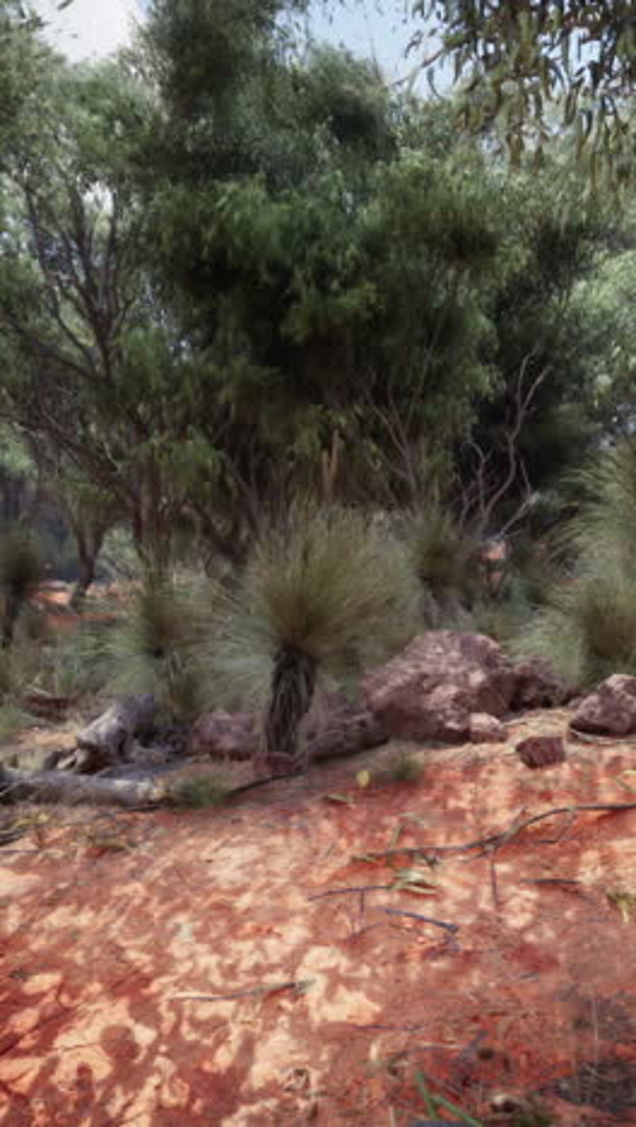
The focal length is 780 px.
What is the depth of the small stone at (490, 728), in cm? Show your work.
Opposite edges: (469, 729), (506, 729)
Real span ~ 20.5 cm
Span in the image = 506 - 469 = 37 px
Depth = focal length * real span / span in the image = 780 * 20.5 / 37 = 432.2 cm
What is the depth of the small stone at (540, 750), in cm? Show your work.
Opposite edges: (516, 752), (566, 752)
Real span ~ 23.4 cm
Span in the image = 566 - 516 = 50 px
Depth = focal length * real span / span in the image = 780 * 23.4 / 50 = 365.0 cm
